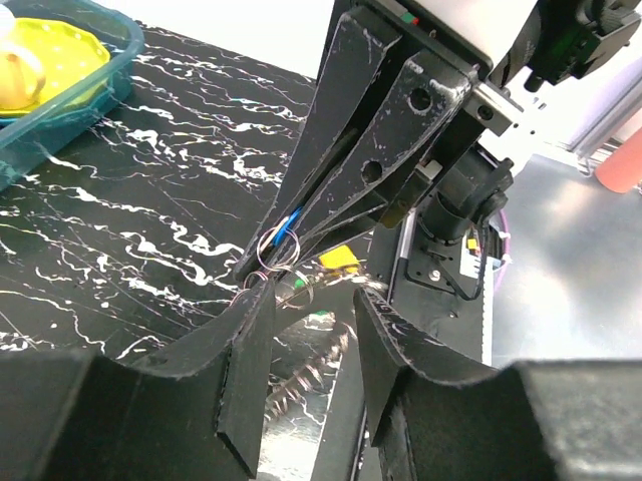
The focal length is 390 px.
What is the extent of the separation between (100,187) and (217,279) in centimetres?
19.6

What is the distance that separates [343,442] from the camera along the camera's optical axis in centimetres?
38.3

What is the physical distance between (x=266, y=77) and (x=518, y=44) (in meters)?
0.55

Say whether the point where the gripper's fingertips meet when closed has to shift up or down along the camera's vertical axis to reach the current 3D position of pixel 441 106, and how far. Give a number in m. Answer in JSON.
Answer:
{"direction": "up", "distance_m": 0.065}

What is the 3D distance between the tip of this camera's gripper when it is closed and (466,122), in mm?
91

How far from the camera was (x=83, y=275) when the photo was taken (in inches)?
16.64

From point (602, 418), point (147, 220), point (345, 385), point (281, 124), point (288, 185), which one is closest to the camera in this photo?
point (602, 418)

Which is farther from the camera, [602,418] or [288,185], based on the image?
[288,185]

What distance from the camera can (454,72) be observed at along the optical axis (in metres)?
0.13

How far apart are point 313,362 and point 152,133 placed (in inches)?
15.44

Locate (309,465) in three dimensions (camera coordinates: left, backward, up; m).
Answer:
(0.012, -0.365, -0.208)

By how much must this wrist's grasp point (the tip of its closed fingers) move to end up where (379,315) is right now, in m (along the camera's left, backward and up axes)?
(-0.018, 0.041, 0.000)

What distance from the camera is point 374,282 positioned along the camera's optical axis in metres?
0.50

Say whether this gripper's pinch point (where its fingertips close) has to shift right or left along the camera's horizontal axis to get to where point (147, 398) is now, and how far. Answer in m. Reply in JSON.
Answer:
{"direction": "left", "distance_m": 0.018}

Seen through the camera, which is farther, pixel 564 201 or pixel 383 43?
pixel 564 201

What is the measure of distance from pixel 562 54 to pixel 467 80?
0.14 meters

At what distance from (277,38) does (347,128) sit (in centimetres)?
63.4

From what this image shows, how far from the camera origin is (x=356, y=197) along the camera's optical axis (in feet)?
0.52

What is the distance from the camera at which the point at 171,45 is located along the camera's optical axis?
0.68 m

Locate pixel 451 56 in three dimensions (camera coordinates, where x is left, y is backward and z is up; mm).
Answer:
(-44, -130, 63)

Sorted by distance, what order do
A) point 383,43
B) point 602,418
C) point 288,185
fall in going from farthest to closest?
1. point 288,185
2. point 383,43
3. point 602,418

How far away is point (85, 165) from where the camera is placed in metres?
0.50

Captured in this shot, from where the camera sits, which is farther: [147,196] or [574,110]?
[574,110]

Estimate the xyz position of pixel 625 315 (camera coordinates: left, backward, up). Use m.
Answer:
(-0.419, -0.535, -0.098)

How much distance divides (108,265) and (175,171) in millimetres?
156

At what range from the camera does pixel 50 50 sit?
0.56m

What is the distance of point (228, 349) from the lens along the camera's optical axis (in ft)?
0.28
